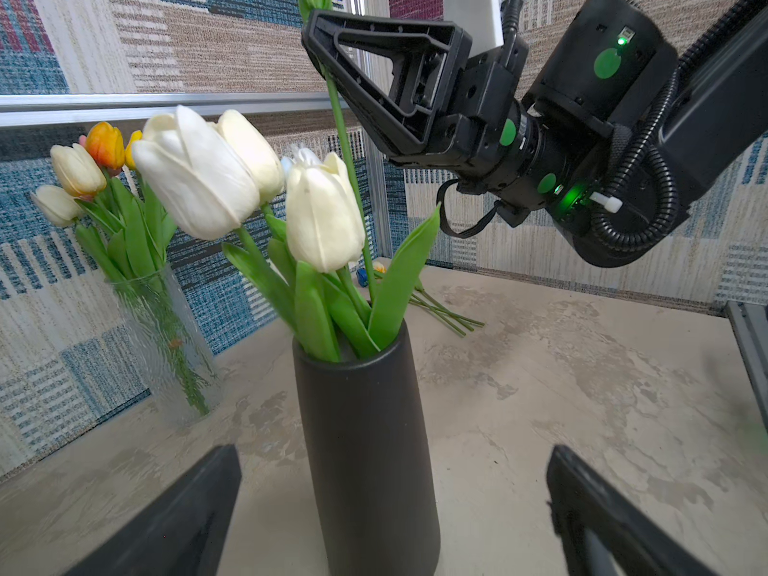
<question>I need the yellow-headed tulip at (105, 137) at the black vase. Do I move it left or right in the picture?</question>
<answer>right</answer>
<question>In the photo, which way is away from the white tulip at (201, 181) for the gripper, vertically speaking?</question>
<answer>down</answer>
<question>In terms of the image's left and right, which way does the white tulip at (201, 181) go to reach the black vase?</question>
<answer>right</answer>
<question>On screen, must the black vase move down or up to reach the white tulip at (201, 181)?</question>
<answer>up</answer>
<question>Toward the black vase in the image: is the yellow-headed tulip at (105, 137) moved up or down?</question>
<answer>down</answer>
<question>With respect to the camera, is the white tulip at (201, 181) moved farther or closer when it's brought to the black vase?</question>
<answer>farther</answer>
